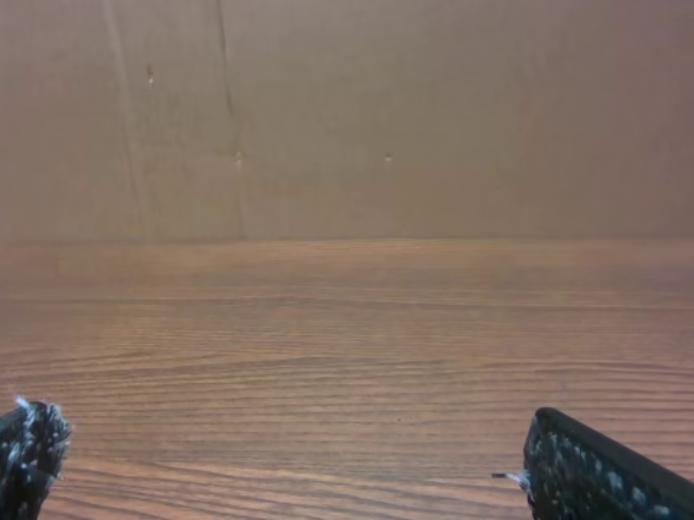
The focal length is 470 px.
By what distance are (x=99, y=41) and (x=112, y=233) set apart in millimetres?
258

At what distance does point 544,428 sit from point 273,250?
0.54 m

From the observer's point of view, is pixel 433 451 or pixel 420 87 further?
pixel 420 87

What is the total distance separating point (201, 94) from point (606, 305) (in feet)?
1.67

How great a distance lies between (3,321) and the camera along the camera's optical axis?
18.38 inches

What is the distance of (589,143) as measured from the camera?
583 millimetres

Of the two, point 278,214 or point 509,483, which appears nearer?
point 509,483

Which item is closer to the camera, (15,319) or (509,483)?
(509,483)

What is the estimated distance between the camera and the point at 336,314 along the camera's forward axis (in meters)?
0.47

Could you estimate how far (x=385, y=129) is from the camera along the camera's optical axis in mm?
583

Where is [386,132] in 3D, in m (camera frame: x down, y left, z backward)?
(-0.157, -0.047, -0.583)

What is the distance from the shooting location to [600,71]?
551 mm

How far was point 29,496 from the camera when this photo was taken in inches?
3.02

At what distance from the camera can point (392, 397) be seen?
0.36 m

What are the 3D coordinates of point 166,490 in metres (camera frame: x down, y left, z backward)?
(0.147, 0.115, -0.288)

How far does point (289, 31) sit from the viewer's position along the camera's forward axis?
54.0 centimetres

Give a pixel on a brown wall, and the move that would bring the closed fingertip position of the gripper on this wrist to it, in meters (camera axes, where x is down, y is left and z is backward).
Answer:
(304,117), offset (-0.212, 0.044, -0.485)

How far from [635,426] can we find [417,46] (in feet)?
1.41
